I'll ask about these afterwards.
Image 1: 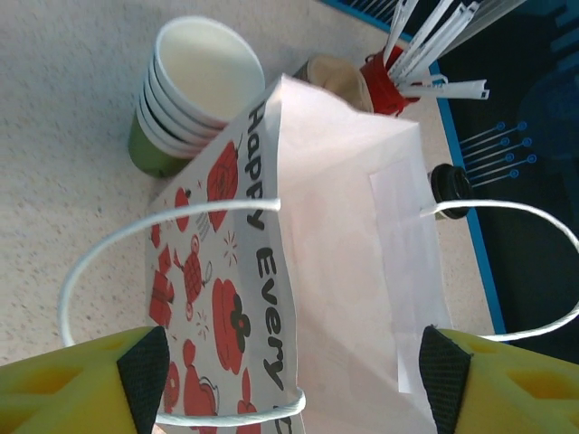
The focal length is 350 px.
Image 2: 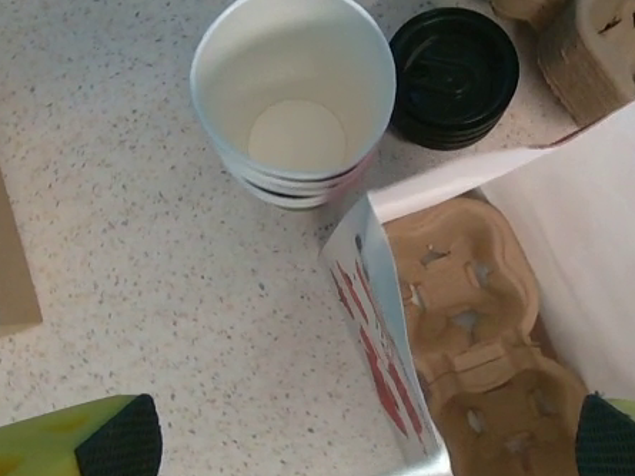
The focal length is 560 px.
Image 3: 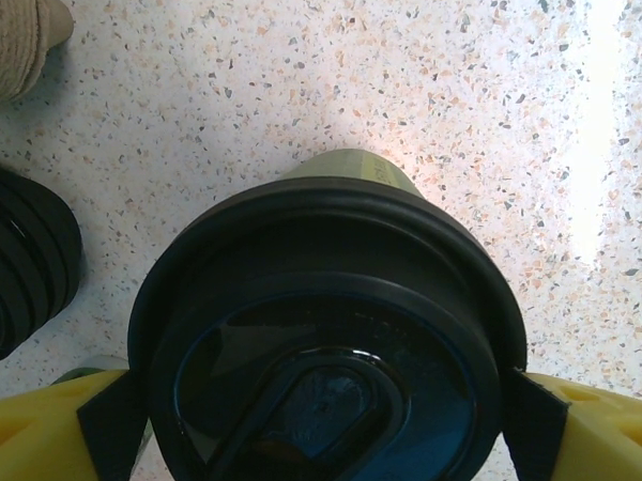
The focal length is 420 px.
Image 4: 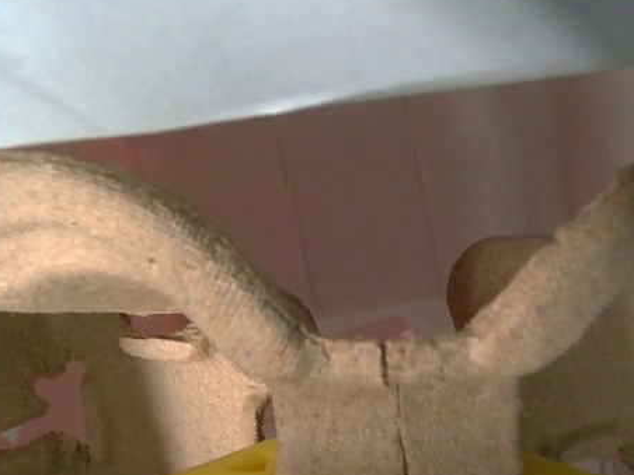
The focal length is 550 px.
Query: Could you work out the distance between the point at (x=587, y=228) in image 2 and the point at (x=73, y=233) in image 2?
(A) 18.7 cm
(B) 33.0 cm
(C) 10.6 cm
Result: (B)
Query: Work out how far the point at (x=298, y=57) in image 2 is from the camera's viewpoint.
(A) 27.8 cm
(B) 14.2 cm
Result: (A)
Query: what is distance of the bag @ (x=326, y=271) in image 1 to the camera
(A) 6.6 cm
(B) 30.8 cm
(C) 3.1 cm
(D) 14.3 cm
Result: (B)
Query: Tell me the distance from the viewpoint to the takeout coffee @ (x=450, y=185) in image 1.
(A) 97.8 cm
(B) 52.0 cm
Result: (B)
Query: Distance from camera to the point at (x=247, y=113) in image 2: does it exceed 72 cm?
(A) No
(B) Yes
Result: (A)
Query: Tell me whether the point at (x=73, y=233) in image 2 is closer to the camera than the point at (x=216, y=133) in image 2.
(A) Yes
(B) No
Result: (B)
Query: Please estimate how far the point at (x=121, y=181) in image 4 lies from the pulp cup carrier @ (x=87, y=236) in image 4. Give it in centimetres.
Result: 0.9 cm.
